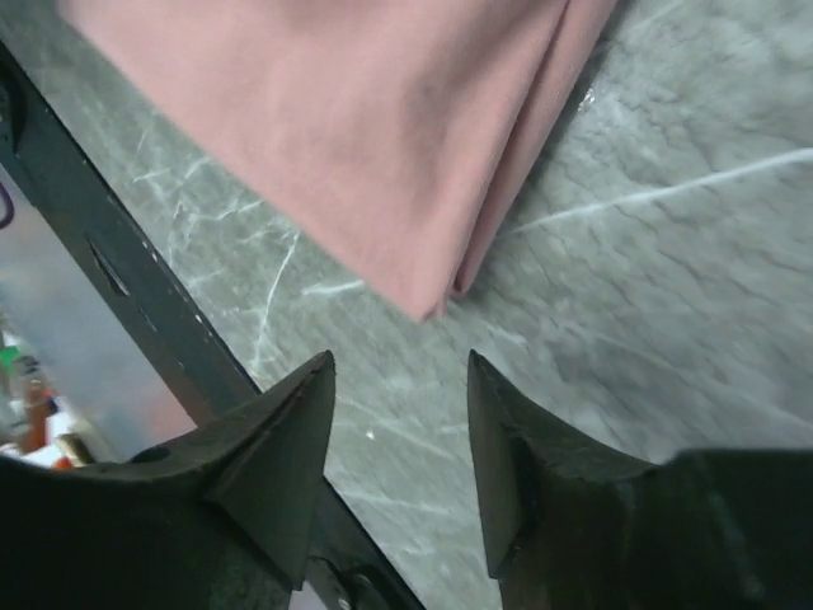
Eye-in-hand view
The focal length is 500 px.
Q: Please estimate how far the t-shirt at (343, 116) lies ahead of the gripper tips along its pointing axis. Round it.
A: About 7 cm
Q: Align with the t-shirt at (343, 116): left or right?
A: Left
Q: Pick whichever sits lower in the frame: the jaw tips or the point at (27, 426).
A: The point at (27, 426)
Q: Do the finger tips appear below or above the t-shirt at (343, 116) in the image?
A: Below
